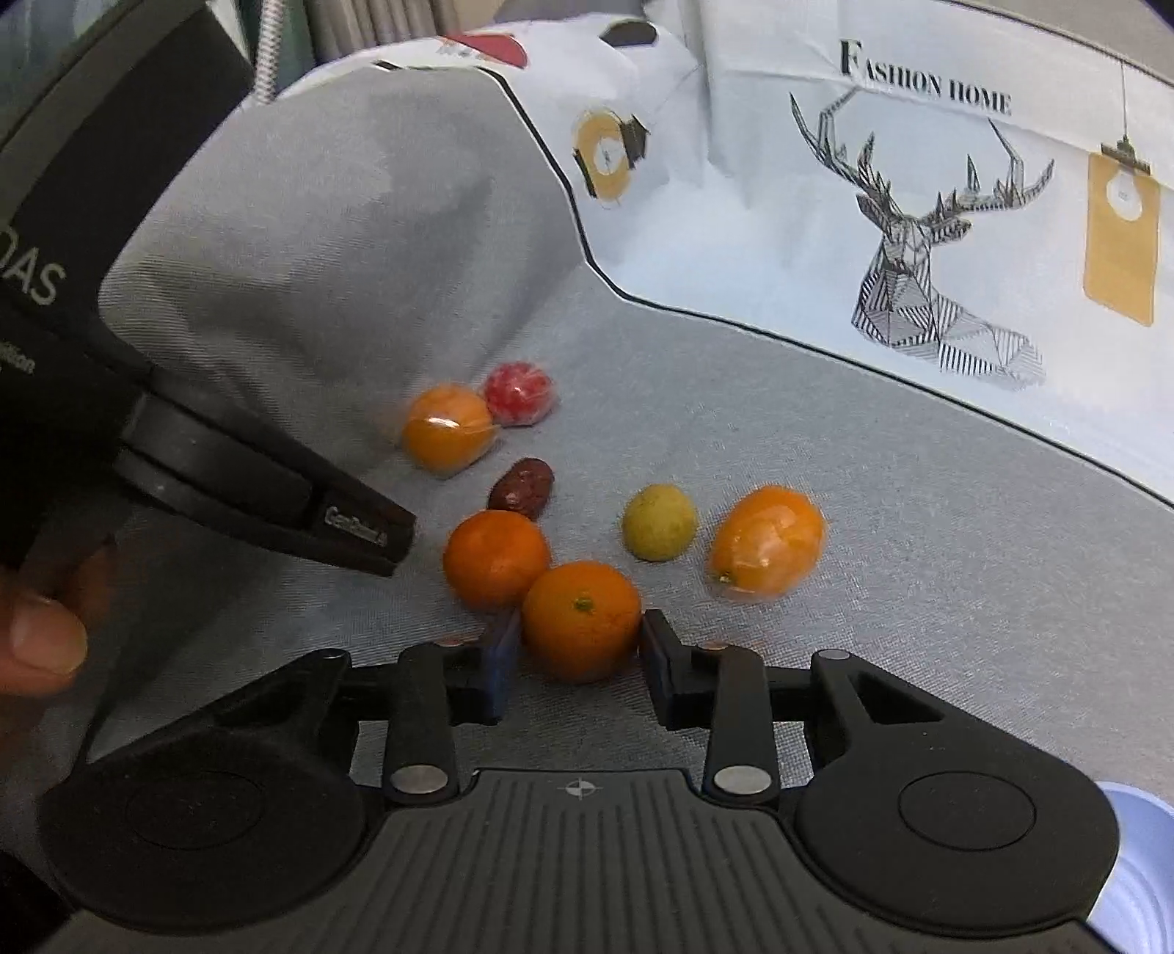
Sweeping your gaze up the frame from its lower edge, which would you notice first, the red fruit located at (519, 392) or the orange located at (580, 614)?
The orange.
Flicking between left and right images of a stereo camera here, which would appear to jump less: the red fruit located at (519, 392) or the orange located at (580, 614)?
The red fruit.
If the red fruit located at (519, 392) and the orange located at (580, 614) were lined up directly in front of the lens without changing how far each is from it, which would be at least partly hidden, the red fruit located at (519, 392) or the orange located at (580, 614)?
The red fruit.
